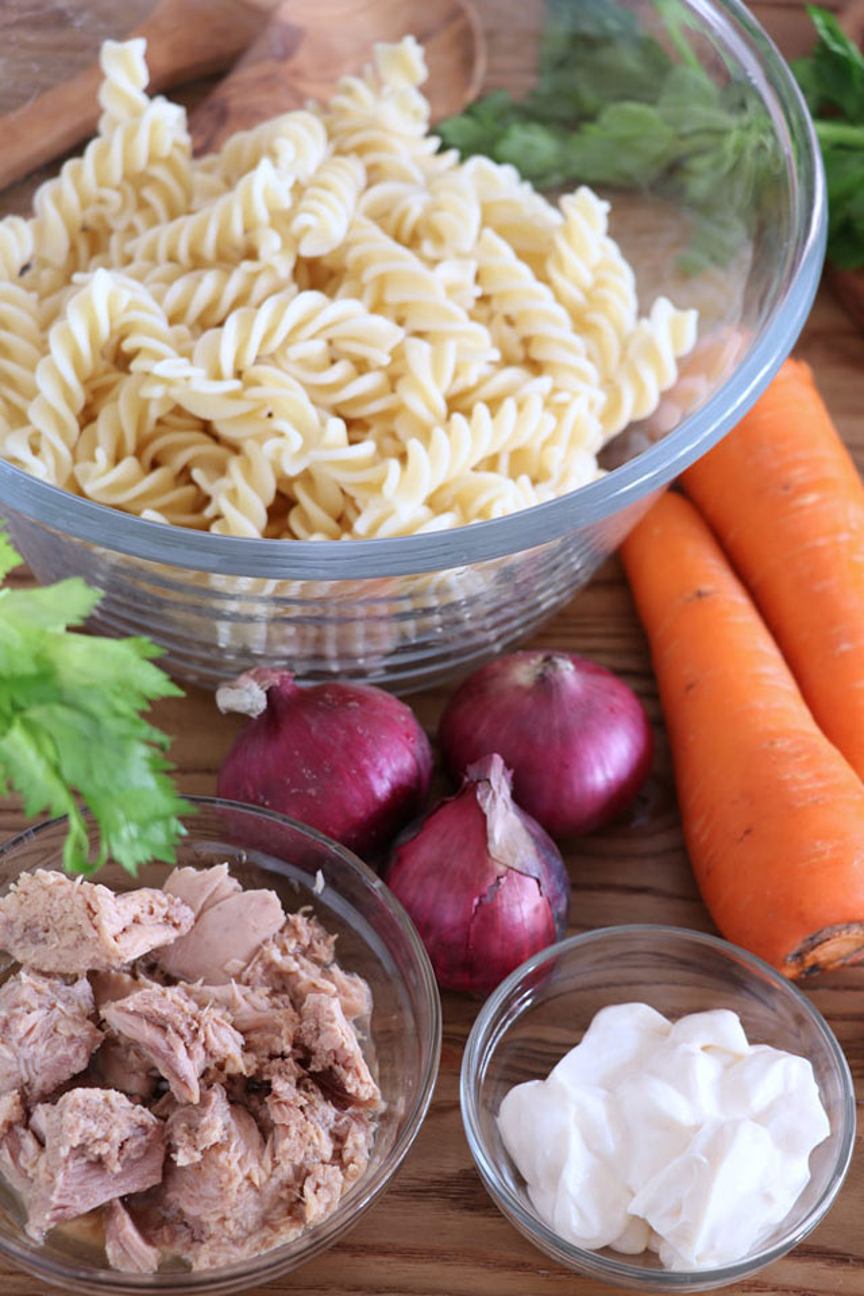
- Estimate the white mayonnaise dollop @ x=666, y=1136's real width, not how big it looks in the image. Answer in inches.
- 2.9 in
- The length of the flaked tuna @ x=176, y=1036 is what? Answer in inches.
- 1.3 in
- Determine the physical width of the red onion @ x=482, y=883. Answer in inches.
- 1.7 in
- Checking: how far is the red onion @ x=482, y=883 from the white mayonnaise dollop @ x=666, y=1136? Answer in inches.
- 3.0 in
